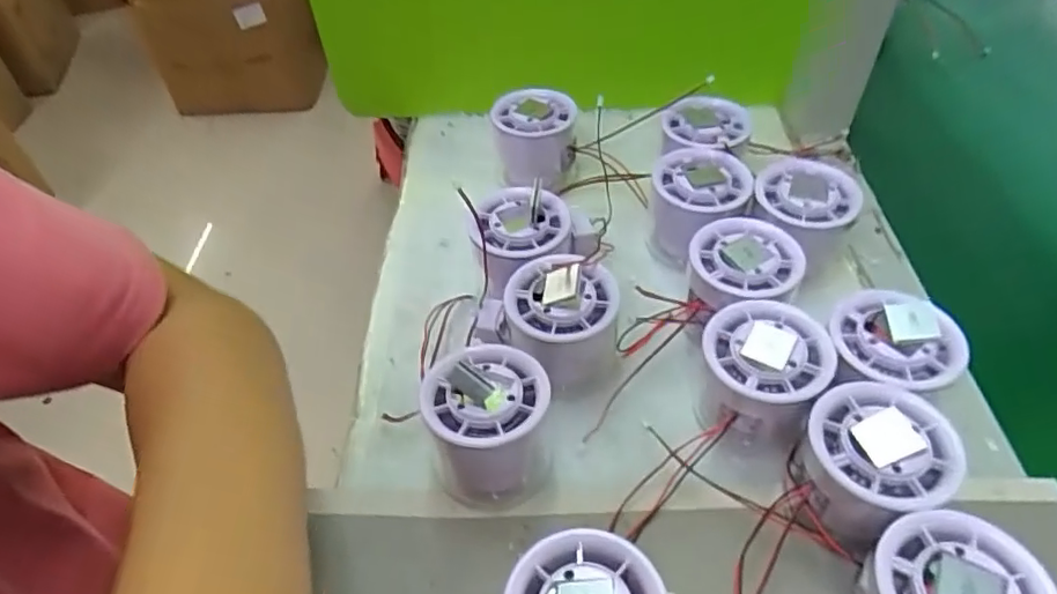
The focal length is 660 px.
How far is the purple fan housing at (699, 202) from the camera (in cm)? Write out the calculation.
Edge pixels: (683, 148), (683, 266)
Actual span ≈ 7.2 cm
Span in pixels = 266 − 148 = 118 px
Depth = focal length × actual span / span in pixels = 660 × 7.2 / 118 = 40.3 cm
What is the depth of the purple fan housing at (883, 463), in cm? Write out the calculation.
Edge pixels: (812, 500), (952, 425)
Actual span ≈ 6.9 cm
Span in pixels = √((952 − 812)² + (500 − 425)²) = 159 px
Depth = focal length × actual span / span in pixels = 660 × 6.9 / 159 = 28.6 cm
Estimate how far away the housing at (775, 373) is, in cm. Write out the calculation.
Edge pixels: (768, 300), (768, 447)
Actual span ≈ 7.1 cm
Span in pixels = 447 − 300 = 147 px
Depth = focal length × actual span / span in pixels = 660 × 7.1 / 147 = 31.9 cm
